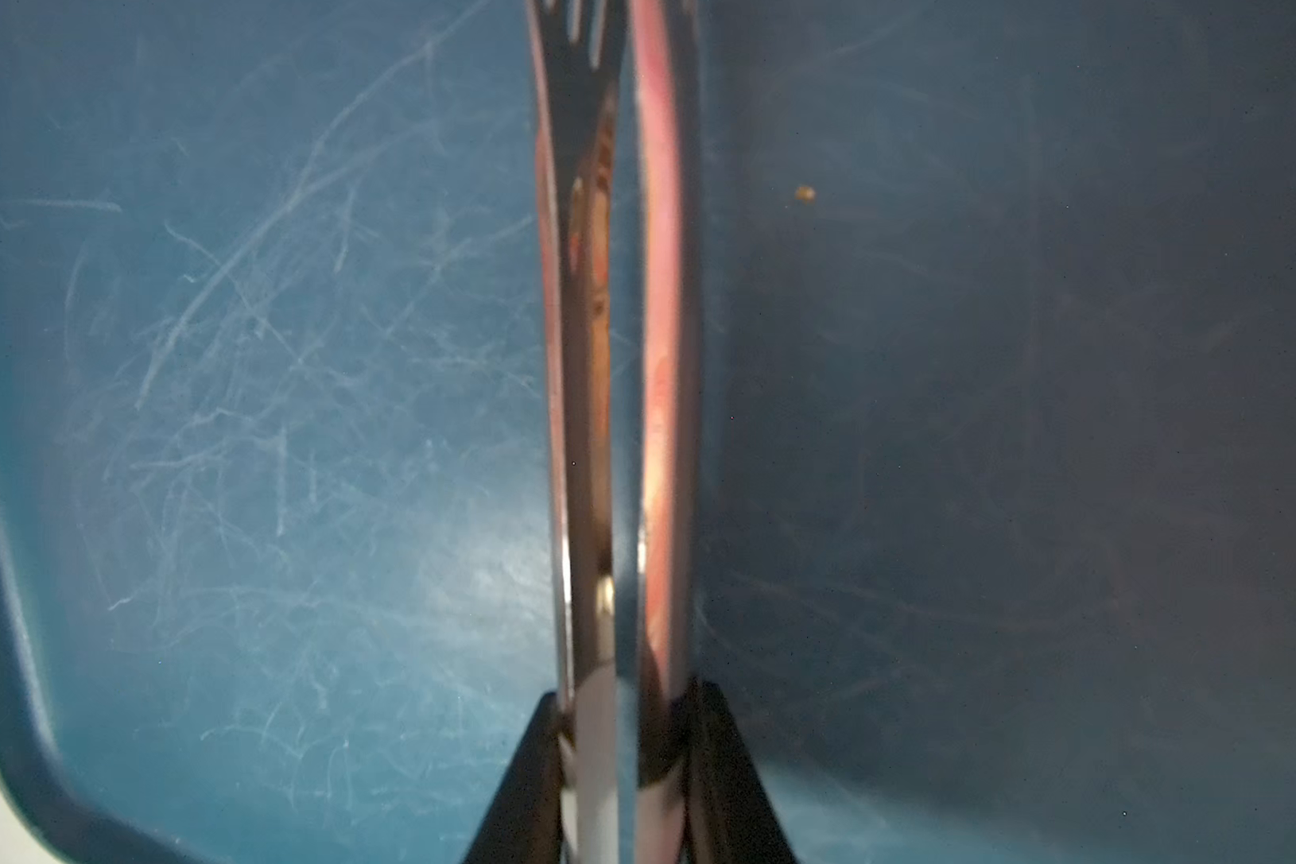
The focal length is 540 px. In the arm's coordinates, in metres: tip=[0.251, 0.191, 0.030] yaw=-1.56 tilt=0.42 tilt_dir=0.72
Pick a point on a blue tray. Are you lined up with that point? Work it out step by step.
Blue tray: at (216, 435)
Where the gripper would land: (626, 721)
Error right in the image ≈ -0.102 m
Error up in the image ≈ 0.040 m
Image right, in the arm's axes = (cos(yaw), sin(yaw)) = (cos(-1.56), sin(-1.56)) = (0.011, -1.000)
Image up, in the arm's axes = (-sin(yaw), cos(yaw)) = (1.000, 0.011)
Move = error right * image right + error up * image up = -0.102 * (0.011, -1.000) + 0.040 * (1.000, 0.011) = (0.039, 0.102) m
Target = tip + move = (0.251, 0.191) + (0.039, 0.102) = (0.290, 0.293) m
Distance to move = sqrt(0.039^2 + 0.102^2) = 0.109 m
Lined up (within 0.02 m)? 0.109 >= 0.02, so no
